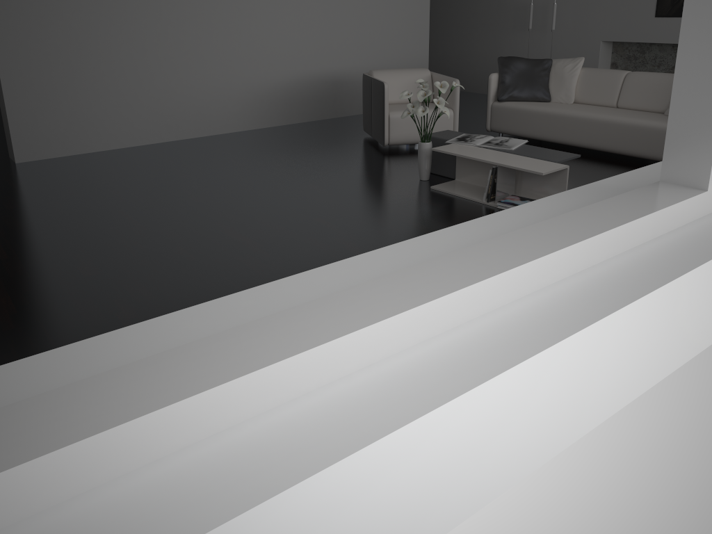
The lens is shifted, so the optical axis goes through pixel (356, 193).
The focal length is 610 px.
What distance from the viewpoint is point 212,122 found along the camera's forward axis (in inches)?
265

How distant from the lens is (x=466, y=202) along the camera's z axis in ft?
14.2

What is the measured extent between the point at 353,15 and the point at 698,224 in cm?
663

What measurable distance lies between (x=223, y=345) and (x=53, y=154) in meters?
5.74

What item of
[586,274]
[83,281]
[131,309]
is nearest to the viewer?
[586,274]

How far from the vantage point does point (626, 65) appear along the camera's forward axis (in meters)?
7.96

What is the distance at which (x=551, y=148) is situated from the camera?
5919 mm

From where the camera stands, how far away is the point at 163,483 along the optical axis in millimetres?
631

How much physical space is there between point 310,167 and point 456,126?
1553mm

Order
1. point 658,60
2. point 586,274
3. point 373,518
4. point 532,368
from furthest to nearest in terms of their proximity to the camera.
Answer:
point 658,60 > point 532,368 > point 373,518 > point 586,274

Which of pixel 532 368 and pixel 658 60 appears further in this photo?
pixel 658 60

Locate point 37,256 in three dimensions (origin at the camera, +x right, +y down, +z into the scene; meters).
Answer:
(-1.82, 0.36, 3.49)

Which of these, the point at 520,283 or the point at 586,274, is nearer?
the point at 520,283

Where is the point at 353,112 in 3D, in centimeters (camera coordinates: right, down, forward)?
(-3, -103, 787)

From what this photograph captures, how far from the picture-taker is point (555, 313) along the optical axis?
964mm

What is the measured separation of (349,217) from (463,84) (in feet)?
21.0

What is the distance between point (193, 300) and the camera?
9.65 ft

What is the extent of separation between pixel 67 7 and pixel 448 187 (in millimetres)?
3845

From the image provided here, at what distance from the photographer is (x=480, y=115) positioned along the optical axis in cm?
772

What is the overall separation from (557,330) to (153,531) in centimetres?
61

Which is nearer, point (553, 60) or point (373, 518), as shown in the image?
point (373, 518)

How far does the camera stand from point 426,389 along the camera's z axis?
0.78 m

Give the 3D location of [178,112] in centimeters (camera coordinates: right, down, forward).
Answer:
(-187, -85, 646)
